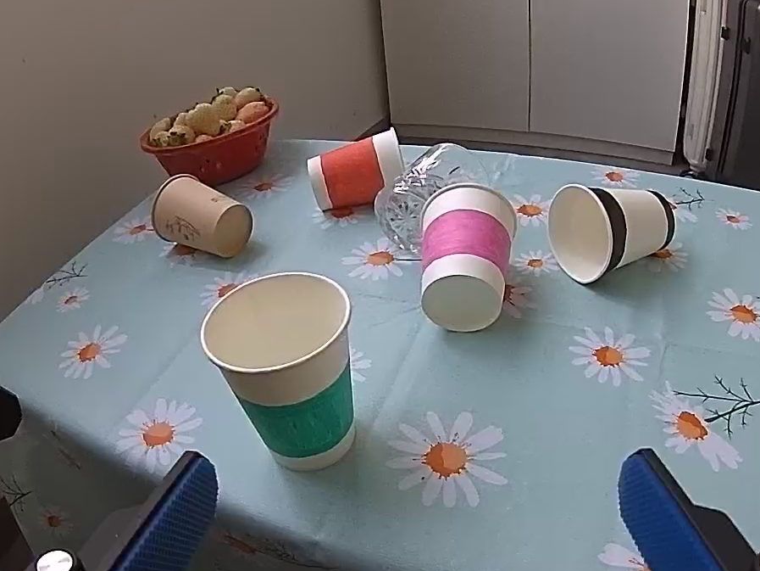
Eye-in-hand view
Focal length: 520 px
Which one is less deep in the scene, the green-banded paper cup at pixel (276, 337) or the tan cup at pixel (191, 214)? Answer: green-banded paper cup
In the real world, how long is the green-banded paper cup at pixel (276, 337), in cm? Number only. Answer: 10.4
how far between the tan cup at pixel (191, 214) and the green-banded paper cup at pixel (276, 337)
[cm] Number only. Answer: 23.4
